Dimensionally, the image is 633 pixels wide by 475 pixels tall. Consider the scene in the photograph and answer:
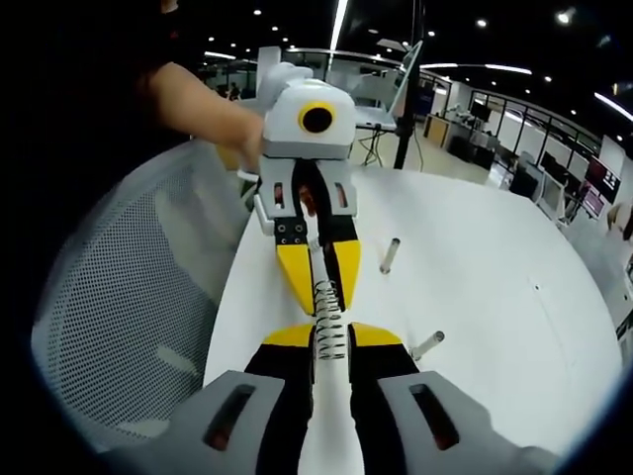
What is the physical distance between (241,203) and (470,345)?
1.414 feet

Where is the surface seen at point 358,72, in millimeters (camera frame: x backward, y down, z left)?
(-4297, -4233, -863)

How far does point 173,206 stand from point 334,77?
592.6cm

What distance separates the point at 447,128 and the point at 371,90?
7.159 ft

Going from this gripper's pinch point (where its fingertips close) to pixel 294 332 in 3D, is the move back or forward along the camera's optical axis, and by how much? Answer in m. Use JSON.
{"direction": "back", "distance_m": 0.030}

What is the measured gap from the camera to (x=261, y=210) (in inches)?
5.85

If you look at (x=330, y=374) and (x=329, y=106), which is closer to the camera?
(x=329, y=106)

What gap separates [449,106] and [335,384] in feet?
22.380

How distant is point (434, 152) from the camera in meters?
3.988

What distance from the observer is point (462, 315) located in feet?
0.766

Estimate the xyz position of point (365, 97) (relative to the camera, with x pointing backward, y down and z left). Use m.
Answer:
(-4.623, -3.573, -1.044)

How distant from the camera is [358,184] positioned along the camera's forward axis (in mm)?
503

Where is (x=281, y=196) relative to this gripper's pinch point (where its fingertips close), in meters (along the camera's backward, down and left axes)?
(-0.031, -0.090, 0.038)

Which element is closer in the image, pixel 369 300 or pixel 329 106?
pixel 329 106

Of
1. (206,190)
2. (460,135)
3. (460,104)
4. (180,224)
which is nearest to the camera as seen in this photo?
(180,224)

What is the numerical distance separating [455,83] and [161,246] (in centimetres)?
714.3

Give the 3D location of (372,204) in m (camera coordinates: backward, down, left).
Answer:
(-0.437, -0.062, -0.099)

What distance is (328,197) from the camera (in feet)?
0.544

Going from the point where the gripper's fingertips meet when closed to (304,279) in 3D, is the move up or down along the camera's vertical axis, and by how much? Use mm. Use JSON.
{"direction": "up", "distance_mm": 31}

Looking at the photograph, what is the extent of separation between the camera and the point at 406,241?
34.8cm

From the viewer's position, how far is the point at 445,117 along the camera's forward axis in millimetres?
4295

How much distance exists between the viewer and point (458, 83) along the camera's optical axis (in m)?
4.044

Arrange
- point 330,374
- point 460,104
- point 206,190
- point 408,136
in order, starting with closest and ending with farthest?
point 330,374 < point 206,190 < point 408,136 < point 460,104

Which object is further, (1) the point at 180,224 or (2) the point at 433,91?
(2) the point at 433,91

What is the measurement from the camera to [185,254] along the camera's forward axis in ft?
0.722

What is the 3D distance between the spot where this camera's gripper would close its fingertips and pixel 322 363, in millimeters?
94

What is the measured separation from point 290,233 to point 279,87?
0.386 feet
